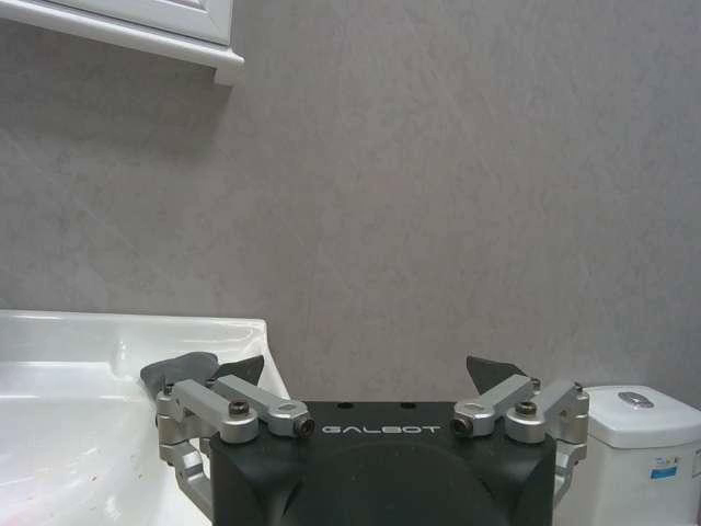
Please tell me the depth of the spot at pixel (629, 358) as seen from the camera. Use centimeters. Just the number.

105.4

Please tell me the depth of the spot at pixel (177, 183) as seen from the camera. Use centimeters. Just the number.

64.7

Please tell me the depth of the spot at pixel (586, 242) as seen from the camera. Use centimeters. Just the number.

94.5

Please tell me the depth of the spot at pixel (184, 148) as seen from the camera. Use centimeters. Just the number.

64.1

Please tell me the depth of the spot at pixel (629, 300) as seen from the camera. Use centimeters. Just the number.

102.1

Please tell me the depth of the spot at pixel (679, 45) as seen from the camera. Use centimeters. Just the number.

93.0

